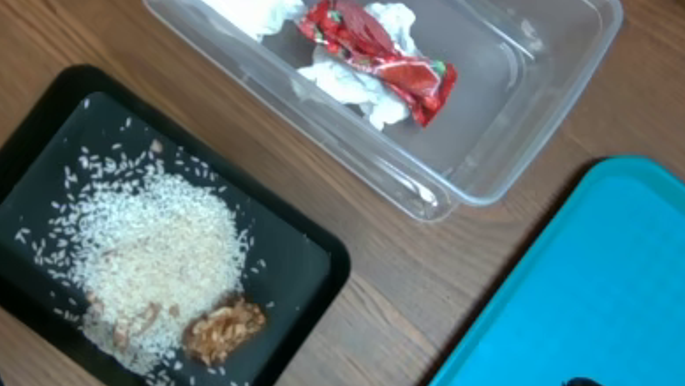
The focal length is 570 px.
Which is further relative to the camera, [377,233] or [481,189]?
[377,233]

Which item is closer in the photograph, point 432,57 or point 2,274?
point 2,274

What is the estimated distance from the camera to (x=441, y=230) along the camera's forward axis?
0.48 meters

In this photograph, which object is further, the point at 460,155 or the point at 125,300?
the point at 460,155

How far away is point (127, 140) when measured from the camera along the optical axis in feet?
1.49

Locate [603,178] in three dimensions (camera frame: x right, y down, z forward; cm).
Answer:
(21.9, -1.2, 50.7)

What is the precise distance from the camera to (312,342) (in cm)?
45.5

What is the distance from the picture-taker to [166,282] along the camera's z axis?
0.44m

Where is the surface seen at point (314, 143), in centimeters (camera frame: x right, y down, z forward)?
(-2.5, -4.1, 47.7)

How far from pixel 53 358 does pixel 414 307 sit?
0.29 meters

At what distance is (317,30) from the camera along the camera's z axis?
0.42m

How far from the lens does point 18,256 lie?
0.43 meters

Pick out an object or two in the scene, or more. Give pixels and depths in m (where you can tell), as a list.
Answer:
- clear plastic rectangular tub (546,74)
- crinkled red-and-white wrapper (379,51): 0.443 m
- shallow black rectangular tray (7,240): 0.430 m

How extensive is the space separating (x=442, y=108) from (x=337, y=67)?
10.6 centimetres

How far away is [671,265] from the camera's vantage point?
0.51 meters

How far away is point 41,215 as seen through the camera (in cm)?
43.6

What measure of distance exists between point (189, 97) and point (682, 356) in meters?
0.46

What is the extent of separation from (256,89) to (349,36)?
0.300 ft
